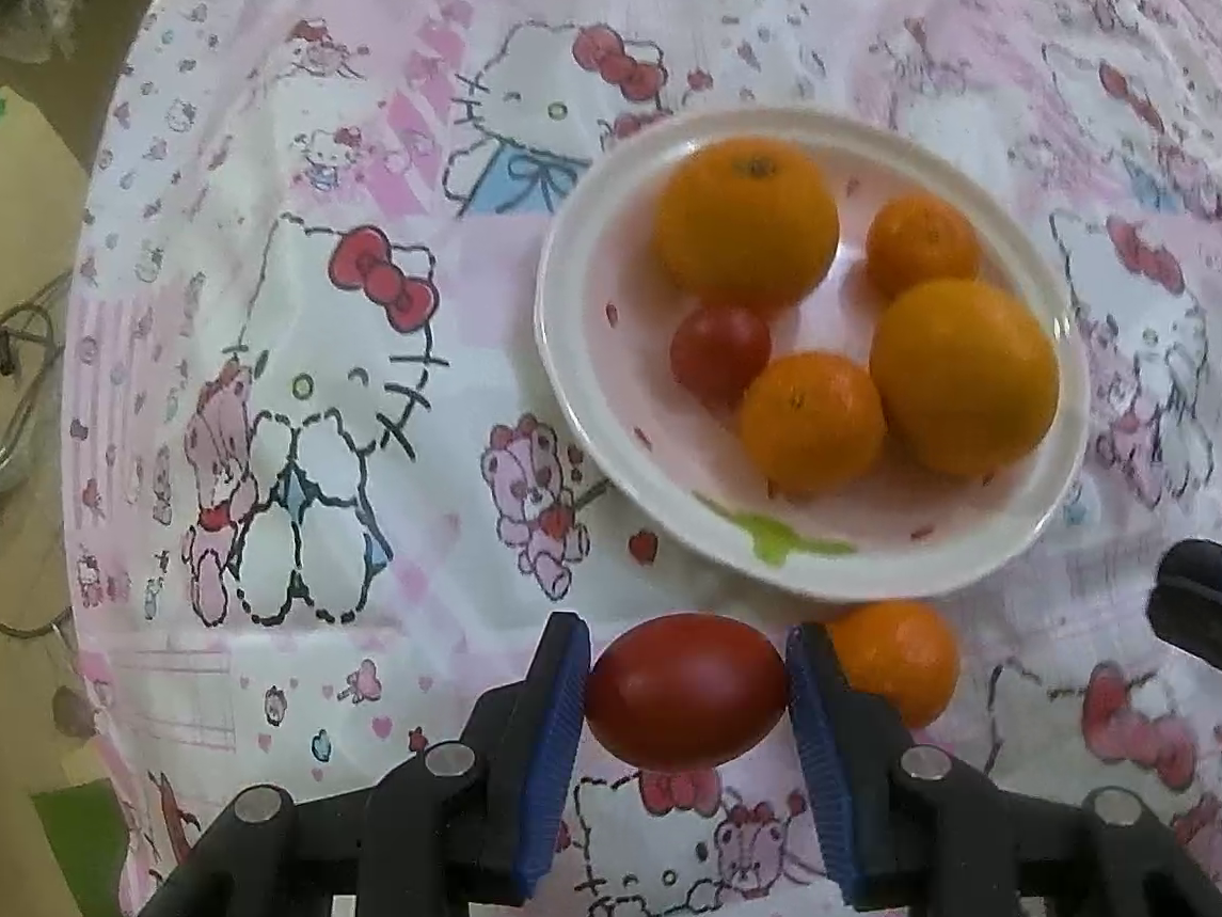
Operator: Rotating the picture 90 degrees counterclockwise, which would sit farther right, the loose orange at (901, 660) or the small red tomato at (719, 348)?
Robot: The loose orange.
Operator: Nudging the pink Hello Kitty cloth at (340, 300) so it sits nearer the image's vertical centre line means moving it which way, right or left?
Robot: Right.
